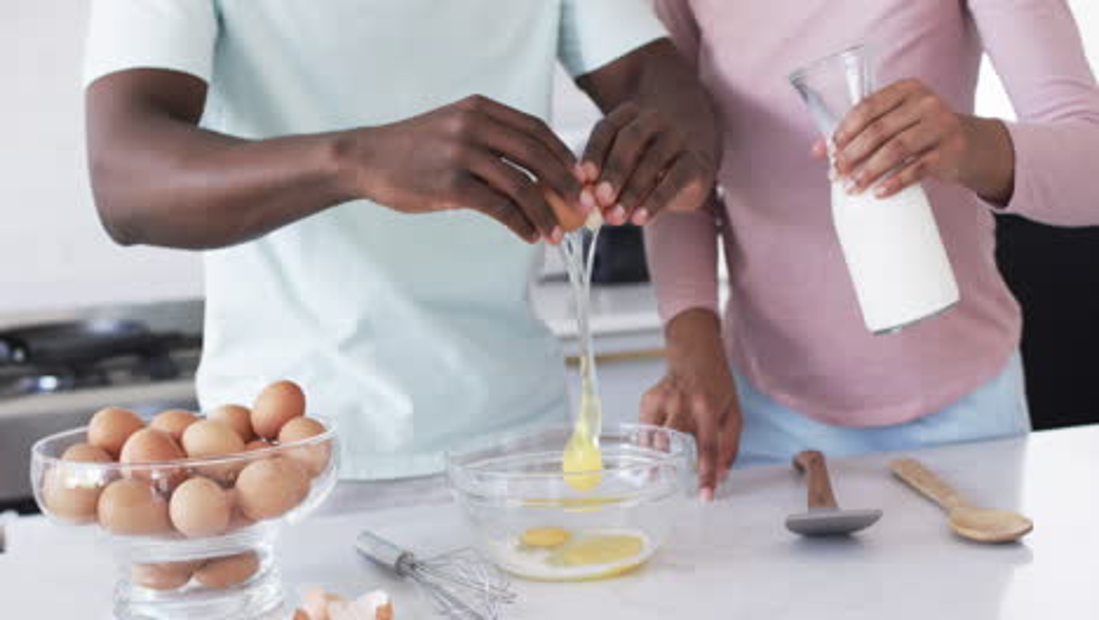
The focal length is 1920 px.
Determine the distance from the wooden spoon at <961, 508> to the clear glass mixing bowl at <564, 513>. Measure in feet. Return JSON.
Answer: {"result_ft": 1}
How far is the glass milk bottle at <874, 221> located from the brown egg at <73, 484>? Measure in feet. Return JSON.
Answer: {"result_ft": 2}
Which is physically bigger? the clear glass mixing bowl at <564, 513> or the glass milk bottle
Return JSON.
Answer: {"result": "glass milk bottle"}
